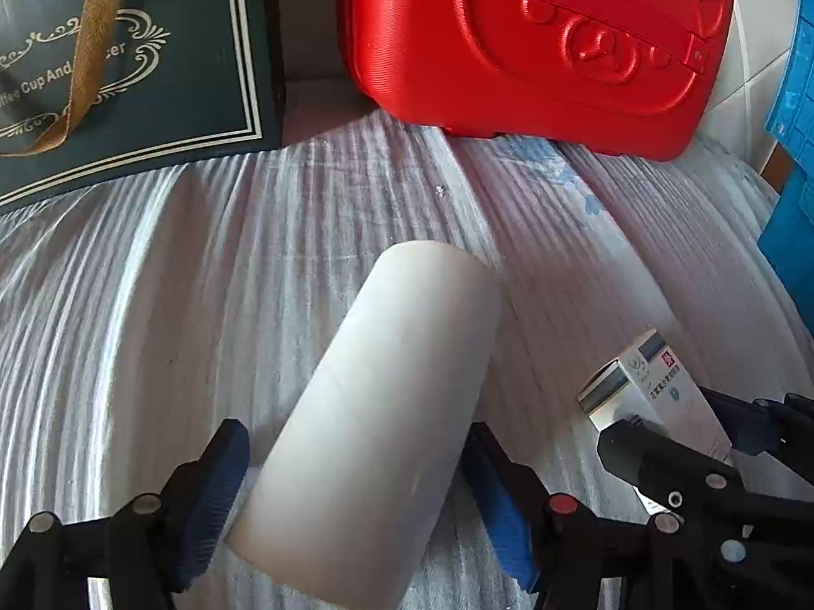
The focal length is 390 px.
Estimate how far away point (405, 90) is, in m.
0.190
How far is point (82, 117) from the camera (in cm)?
16.2
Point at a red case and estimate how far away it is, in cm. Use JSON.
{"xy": [579, 54], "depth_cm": 15.8}
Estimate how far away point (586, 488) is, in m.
0.110
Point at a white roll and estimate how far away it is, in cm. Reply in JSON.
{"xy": [339, 514], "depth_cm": 7.0}
